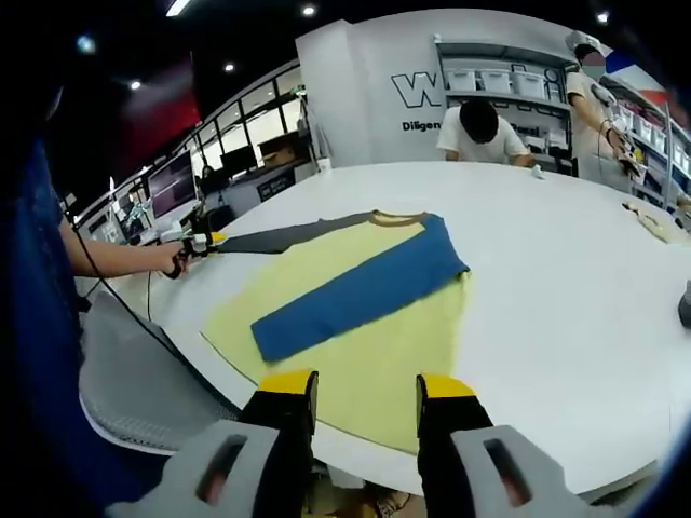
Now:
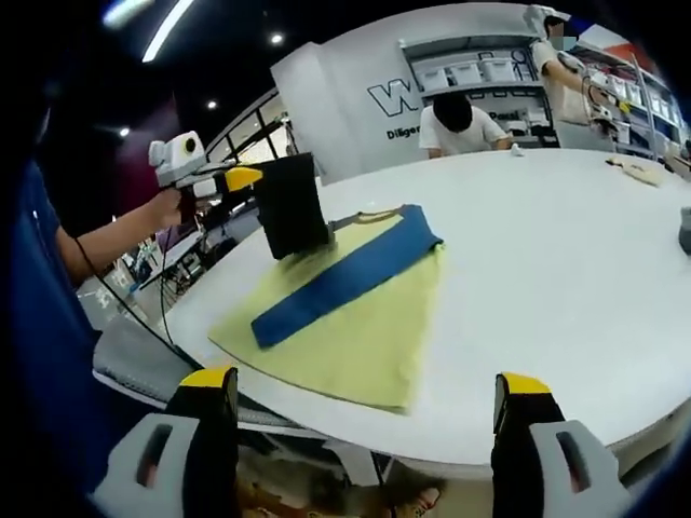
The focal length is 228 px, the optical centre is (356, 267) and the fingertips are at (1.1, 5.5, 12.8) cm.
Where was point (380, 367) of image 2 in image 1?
[402, 407]
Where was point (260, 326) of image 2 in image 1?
[263, 332]
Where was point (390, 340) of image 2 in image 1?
[412, 377]
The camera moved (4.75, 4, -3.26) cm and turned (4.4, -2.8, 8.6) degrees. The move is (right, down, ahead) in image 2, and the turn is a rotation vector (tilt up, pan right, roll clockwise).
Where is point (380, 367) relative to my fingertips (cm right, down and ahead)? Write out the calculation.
Match in image 1: (402, 407)
Lens distortion: too large to triangulate
Depth by eye ≈ 19.9 cm
Right of the camera ≈ 2.2 cm
Down from the camera ≈ 9.4 cm
From the fingertips = (right, down, depth) − fingertips = (2.2, 9.4, 19.9) − (1.1, 5.5, 12.8) = (1.1, 3.9, 7.1) cm
Between the fingers? no
